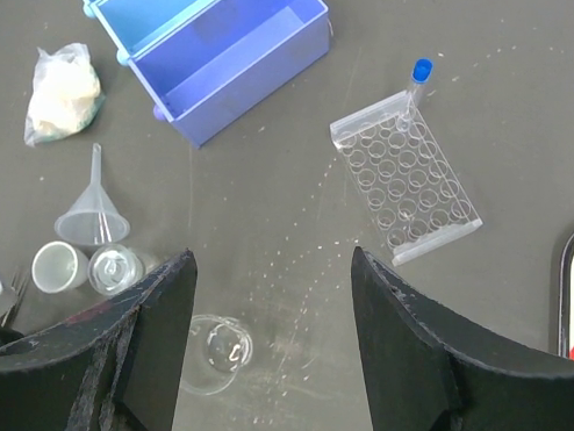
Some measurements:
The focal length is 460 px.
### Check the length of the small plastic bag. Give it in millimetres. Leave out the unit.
99

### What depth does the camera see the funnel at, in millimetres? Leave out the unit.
428

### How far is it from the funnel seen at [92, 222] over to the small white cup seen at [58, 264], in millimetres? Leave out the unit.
47

